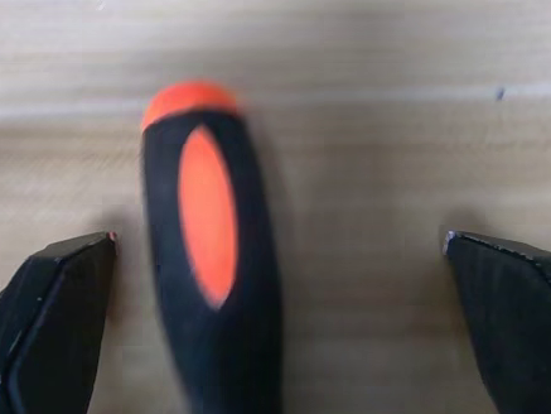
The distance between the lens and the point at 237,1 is 13.3cm.
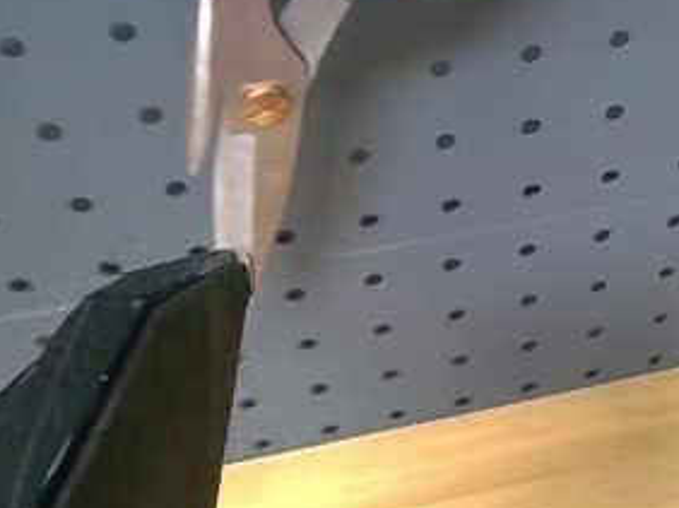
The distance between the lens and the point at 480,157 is 26.4cm.
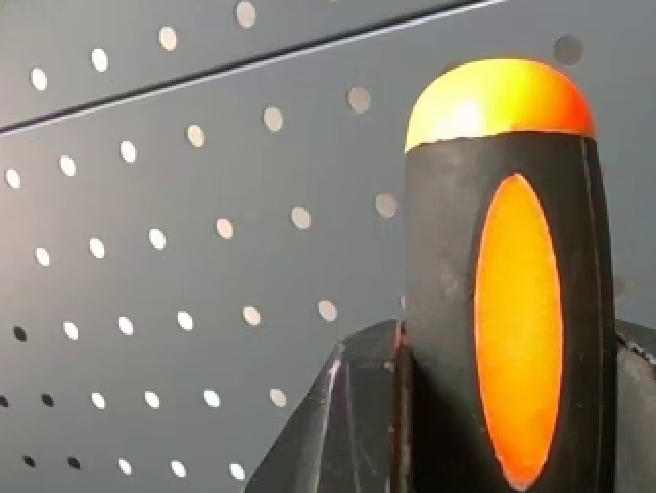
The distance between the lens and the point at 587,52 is 18.1cm.
